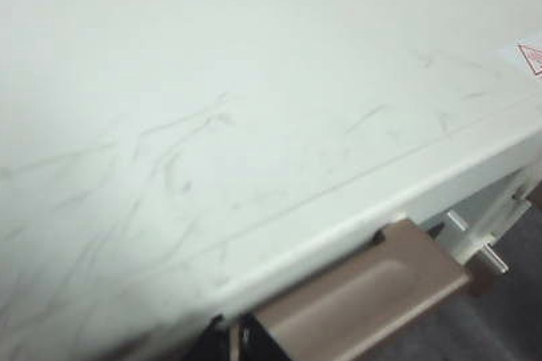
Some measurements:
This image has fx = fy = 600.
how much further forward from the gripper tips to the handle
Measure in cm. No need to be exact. Something like 3 centimetres.
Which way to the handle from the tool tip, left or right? Hmm, right.
